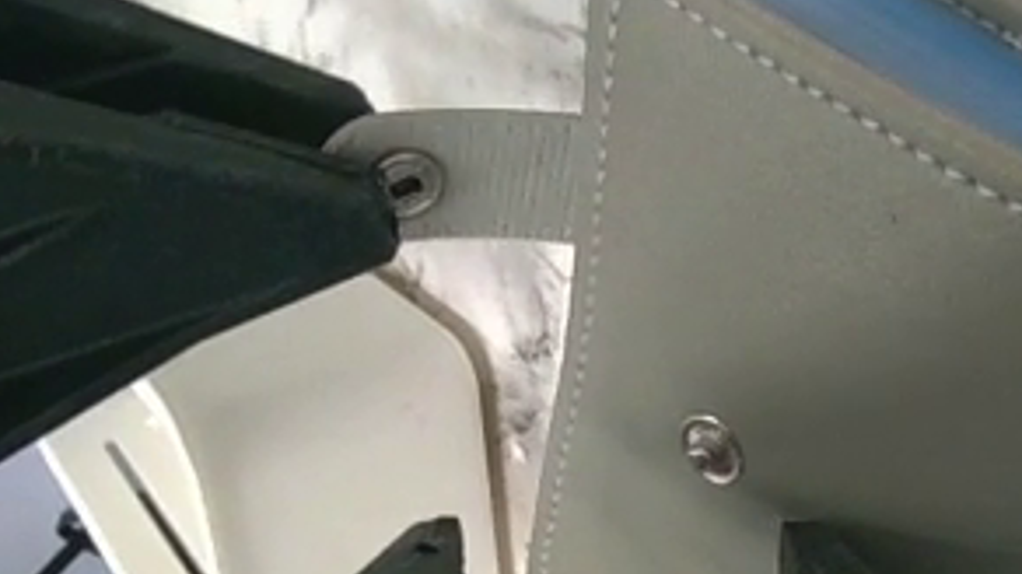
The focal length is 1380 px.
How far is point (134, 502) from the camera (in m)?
0.374
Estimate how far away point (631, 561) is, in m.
0.171
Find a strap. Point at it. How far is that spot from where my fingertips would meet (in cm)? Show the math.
Where the fingertips would meet: at (618, 550), depth ≈ 14.9 cm
Strap: at (491, 169), depth ≈ 17.7 cm
Forward = object depth - fingertip depth = 17.7 - 14.9 = 2.8 cm
Right of the fingertips ≈ -1.7 cm
Down from the fingertips ≈ -4.5 cm
Distance = √(forward² + right² + down²) = √(2.8² + (-1.7)² + (-4.5)²) = 5.6 cm
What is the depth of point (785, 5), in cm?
13.7
